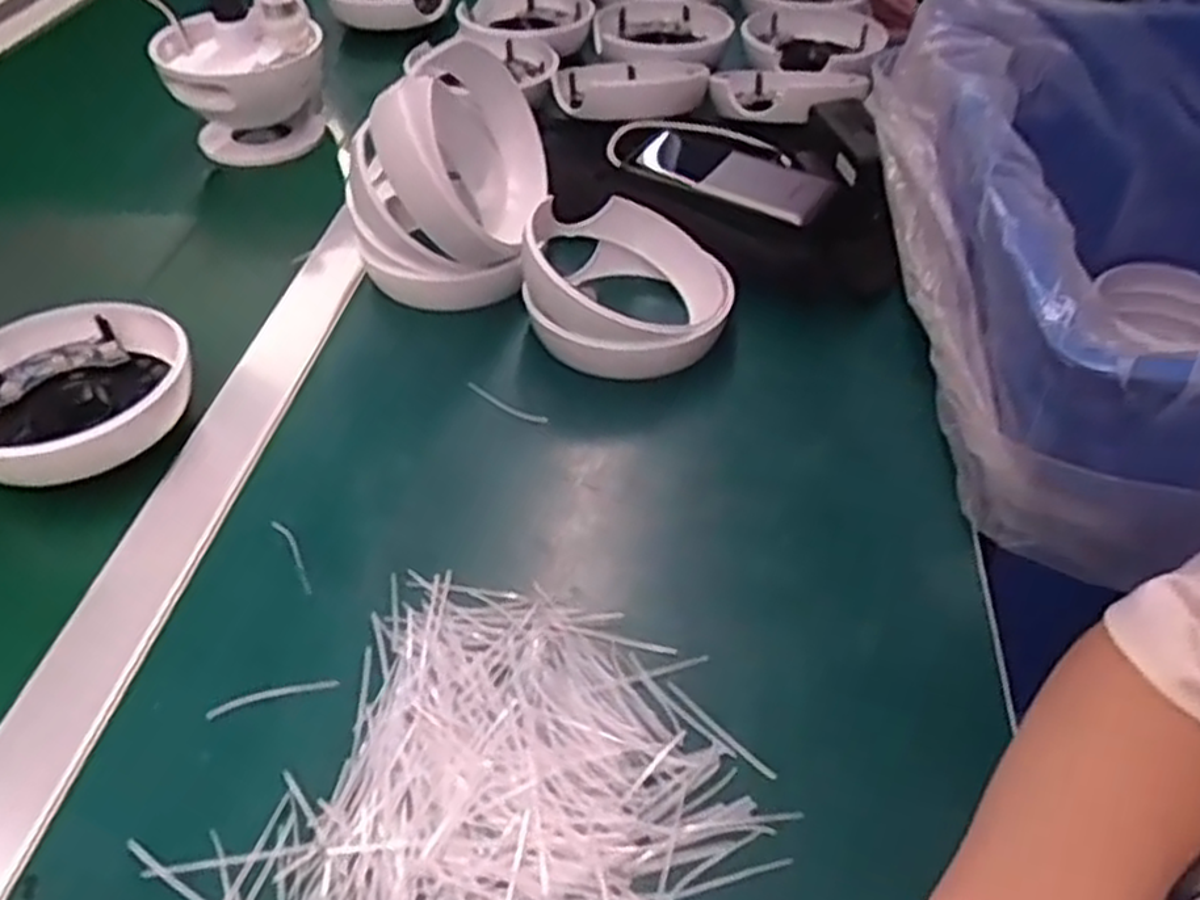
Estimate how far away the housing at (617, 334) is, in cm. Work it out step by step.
Opposite edges: (522, 290), (735, 290)
True size parallel to the image plane: about 11.8 cm
Size in pixels = 735 - 522 = 213 px
Focal length: about 960 px
Depth = focal length * true size / size in pixels = 960 * 11.8 / 213 = 53.2 cm
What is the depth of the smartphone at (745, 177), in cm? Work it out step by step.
Opposite edges: (642, 143), (826, 205)
True size parallel to the image plane: about 11.7 cm
Size in pixels = sqrt((826 - 642)^2 + (205 - 143)^2) = 194 px
Depth = focal length * true size / size in pixels = 960 * 11.7 / 194 = 57.9 cm
